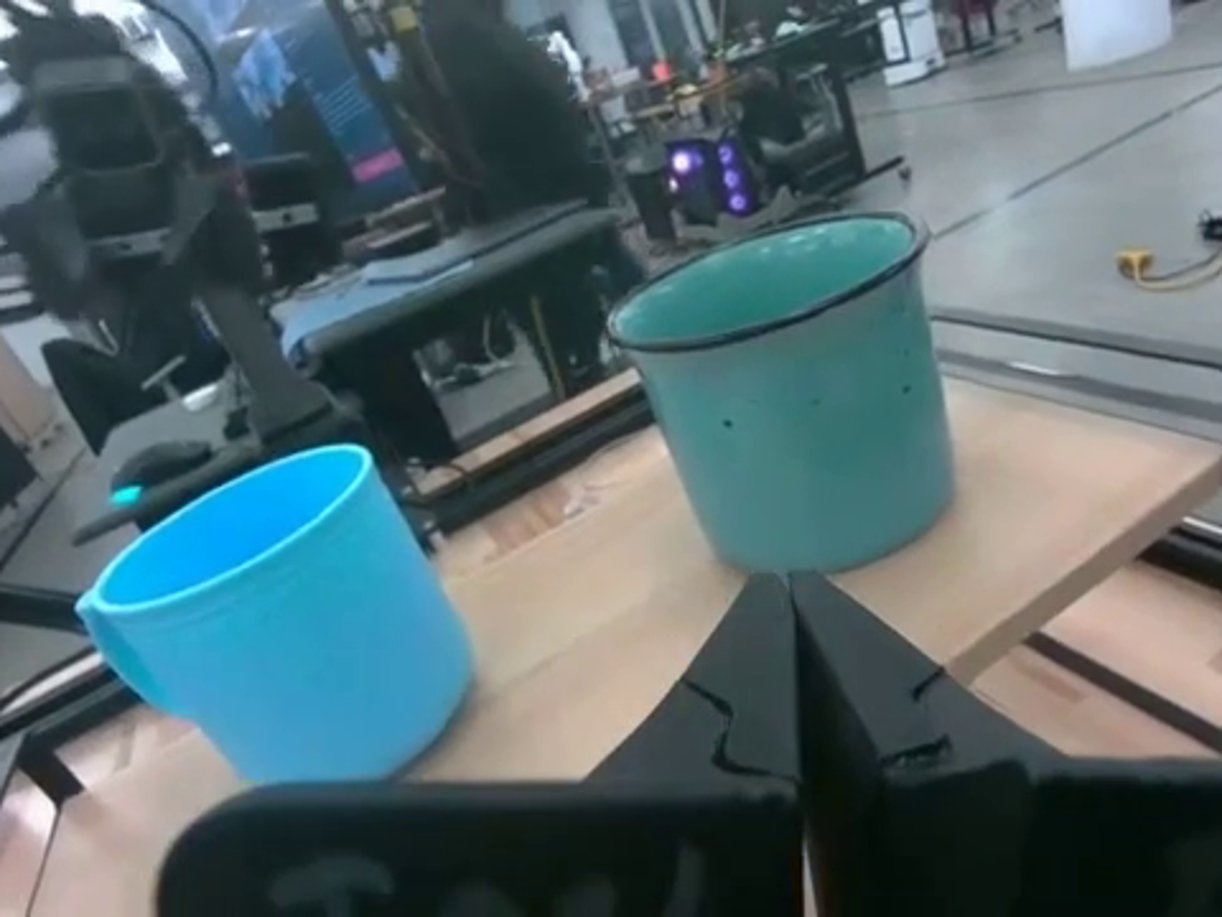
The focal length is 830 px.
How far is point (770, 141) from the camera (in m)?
4.54
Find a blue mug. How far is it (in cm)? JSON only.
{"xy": [273, 622], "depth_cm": 22.3}
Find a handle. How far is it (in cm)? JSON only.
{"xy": [110, 640], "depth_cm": 22.5}
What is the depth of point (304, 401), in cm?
67.7
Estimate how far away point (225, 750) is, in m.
0.24
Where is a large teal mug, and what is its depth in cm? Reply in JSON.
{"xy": [772, 334], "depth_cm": 23.4}
